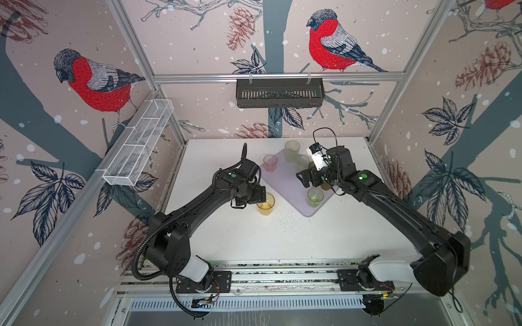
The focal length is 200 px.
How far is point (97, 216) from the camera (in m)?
0.656
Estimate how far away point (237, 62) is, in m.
0.919
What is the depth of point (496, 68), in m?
0.559
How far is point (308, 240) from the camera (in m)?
0.850
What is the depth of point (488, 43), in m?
0.586
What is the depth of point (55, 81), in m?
0.545
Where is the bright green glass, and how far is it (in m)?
(315, 196), 0.958 m
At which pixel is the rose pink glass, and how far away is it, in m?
(269, 160), 1.075 m
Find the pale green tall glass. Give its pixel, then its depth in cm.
(291, 146), 105.8 cm
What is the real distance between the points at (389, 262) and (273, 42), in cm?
91.7
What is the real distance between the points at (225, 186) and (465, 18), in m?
0.956
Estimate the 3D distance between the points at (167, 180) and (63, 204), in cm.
55.0
